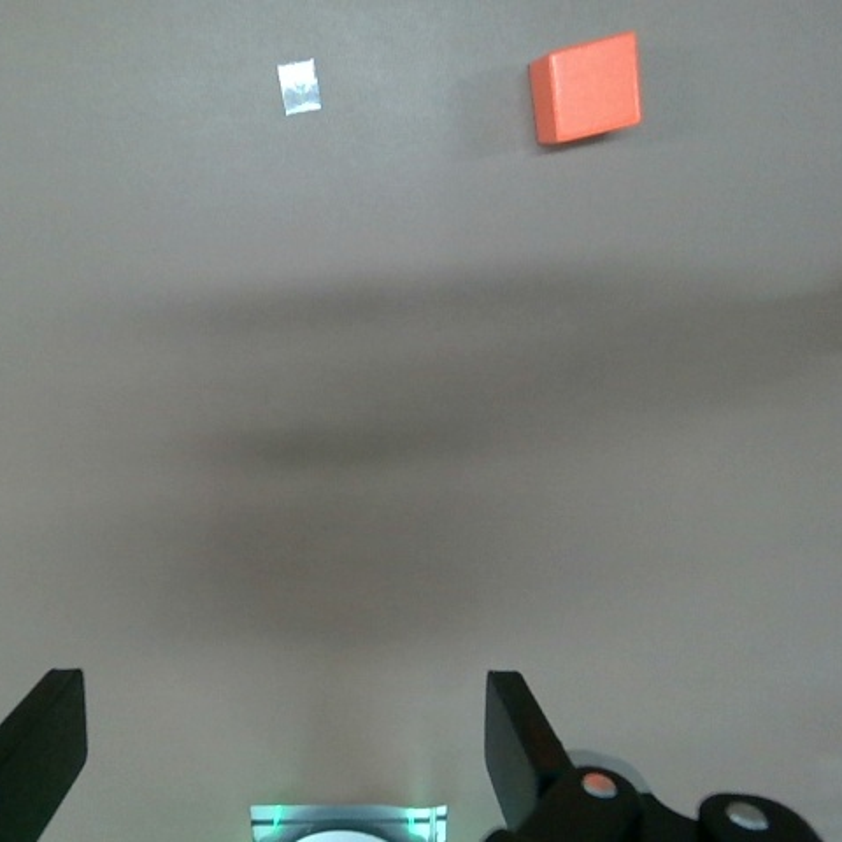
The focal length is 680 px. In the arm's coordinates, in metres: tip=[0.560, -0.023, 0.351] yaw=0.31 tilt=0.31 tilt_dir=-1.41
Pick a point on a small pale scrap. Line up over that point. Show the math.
Small pale scrap: pixel (299, 74)
Spot straight below the gripper: (336, 325)
Error right in the picture: about -0.023 m
Error up in the picture: about 0.165 m
Picture right, in the arm's axes = (cos(yaw), sin(yaw)) = (cos(0.31), sin(0.31)) = (0.952, 0.305)
Picture up, in the arm's axes = (-sin(yaw), cos(yaw)) = (-0.305, 0.952)
Move = error right * picture right + error up * picture up = -0.023 * (0.952, 0.305) + 0.165 * (-0.305, 0.952) = (-0.072, 0.150) m
Goal = tip + move = (0.560, -0.023) + (-0.072, 0.150) = (0.488, 0.127) m
Distance to move = sqrt((-0.072)^2 + 0.150^2) = 0.166 m
Lined up already (within 0.02 m)? 0.166 >= 0.02, so no
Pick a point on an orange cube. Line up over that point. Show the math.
Orange cube: pixel (583, 83)
Spot straight below the gripper: (336, 325)
Error right in the picture: about 0.147 m
Error up in the picture: about 0.154 m
Picture right, in the arm's axes = (cos(yaw), sin(yaw)) = (cos(0.31), sin(0.31)) = (0.952, 0.305)
Picture up, in the arm's axes = (-sin(yaw), cos(yaw)) = (-0.305, 0.952)
Move = error right * picture right + error up * picture up = 0.147 * (0.952, 0.305) + 0.154 * (-0.305, 0.952) = (0.093, 0.191) m
Goal = tip + move = (0.560, -0.023) + (0.093, 0.191) = (0.653, 0.168) m
Distance to move = sqrt(0.093^2 + 0.191^2) = 0.212 m
Lined up already (within 0.02 m)? 0.212 >= 0.02, so no
